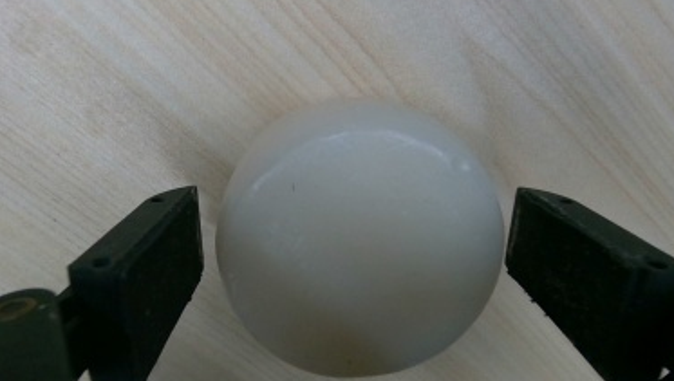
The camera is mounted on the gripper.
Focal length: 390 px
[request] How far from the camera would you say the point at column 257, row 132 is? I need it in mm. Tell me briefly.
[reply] Somewhere near 109 mm.
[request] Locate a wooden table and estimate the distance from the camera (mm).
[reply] column 74, row 74, 100 mm
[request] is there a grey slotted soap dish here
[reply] no
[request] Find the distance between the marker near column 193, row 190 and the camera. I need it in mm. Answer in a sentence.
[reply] The camera can't see the marker from here.
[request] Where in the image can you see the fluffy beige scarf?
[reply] This photo doesn't show any fluffy beige scarf.
